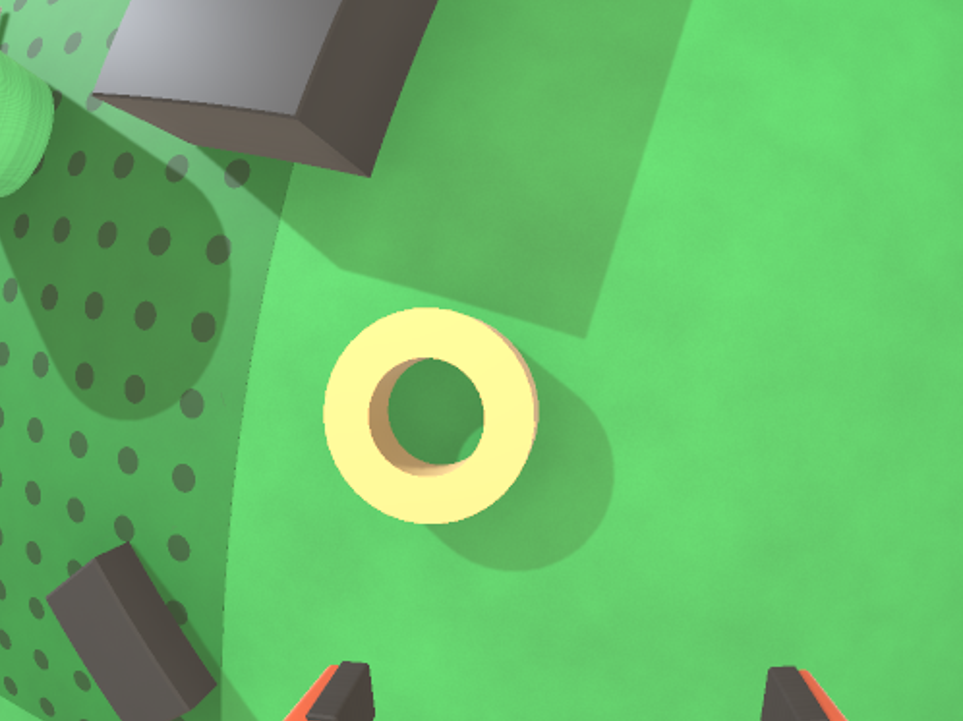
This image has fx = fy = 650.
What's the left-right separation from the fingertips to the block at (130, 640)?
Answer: Left by 0.147 meters
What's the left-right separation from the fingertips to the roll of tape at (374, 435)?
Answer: Left by 0.054 meters
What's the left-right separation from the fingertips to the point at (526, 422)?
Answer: Left by 0.011 meters
